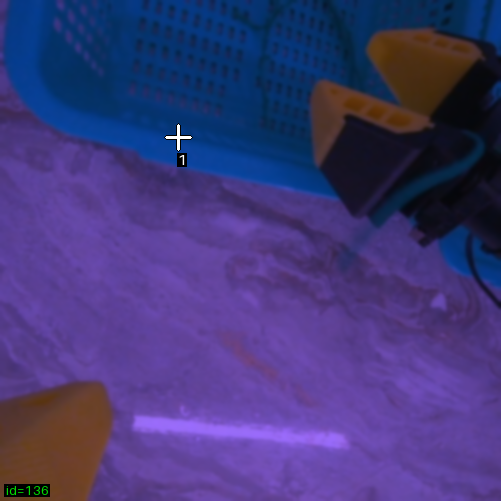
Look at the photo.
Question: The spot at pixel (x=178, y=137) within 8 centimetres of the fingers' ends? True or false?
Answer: False

